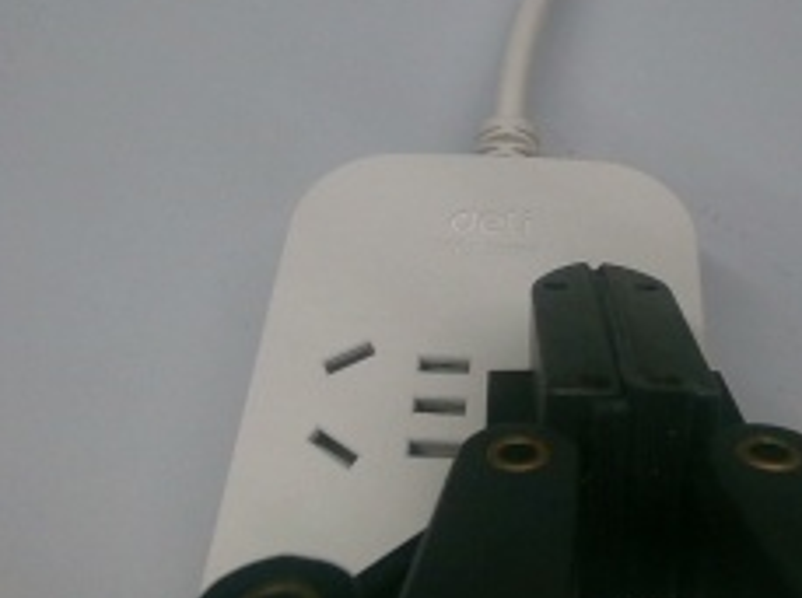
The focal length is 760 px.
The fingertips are 3.5 centimeters off the table.
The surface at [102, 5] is 0.0 centimeters above the table.
